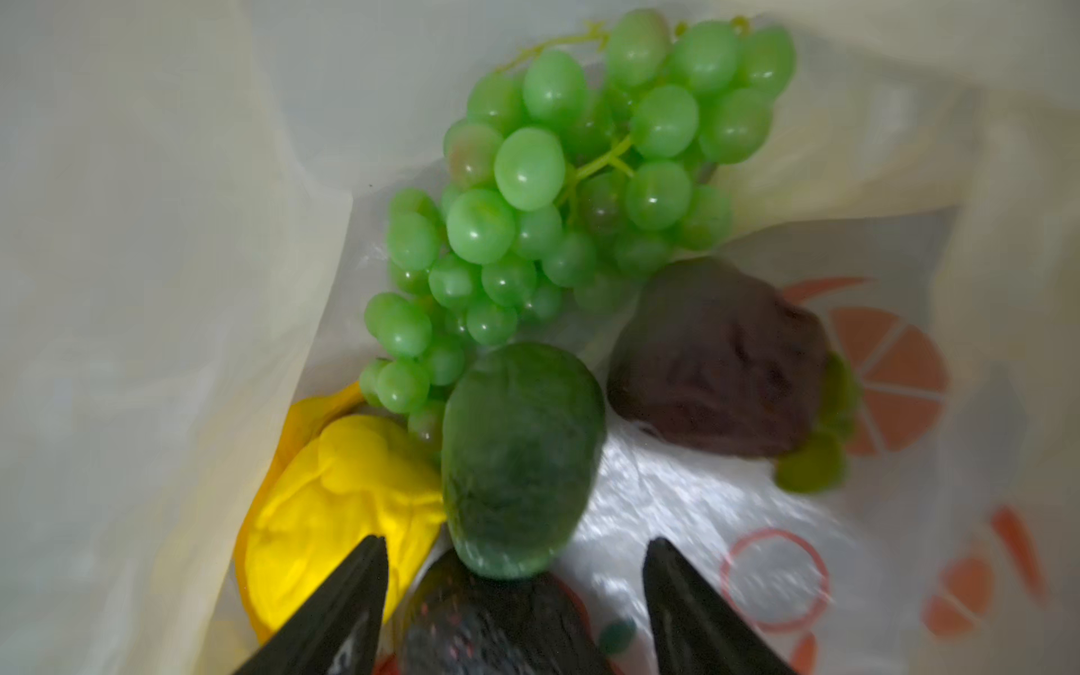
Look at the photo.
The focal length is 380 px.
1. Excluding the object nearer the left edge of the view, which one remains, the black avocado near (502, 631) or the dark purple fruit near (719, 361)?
the dark purple fruit
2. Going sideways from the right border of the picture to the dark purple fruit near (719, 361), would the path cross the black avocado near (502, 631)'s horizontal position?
no
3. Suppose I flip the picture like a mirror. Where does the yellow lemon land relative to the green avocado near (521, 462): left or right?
right
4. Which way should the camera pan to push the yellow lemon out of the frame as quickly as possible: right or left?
right
